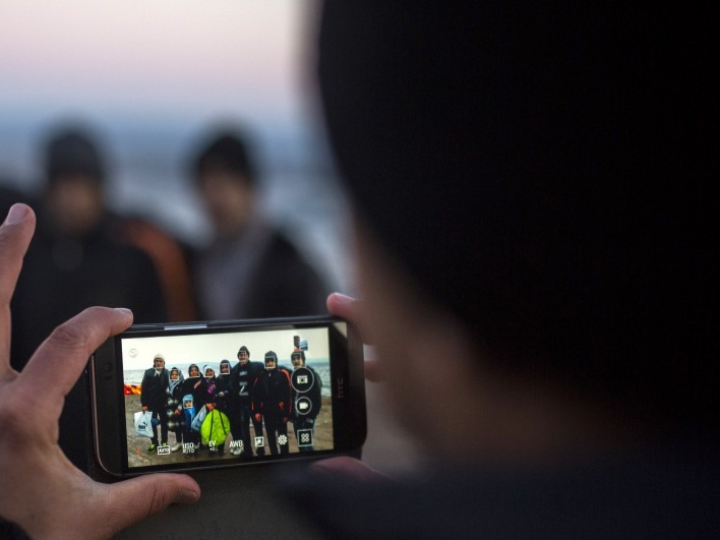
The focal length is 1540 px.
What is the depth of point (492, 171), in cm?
59.5
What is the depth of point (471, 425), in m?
0.61
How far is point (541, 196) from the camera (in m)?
0.59
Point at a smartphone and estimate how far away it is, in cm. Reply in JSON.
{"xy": [227, 395], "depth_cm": 88.0}
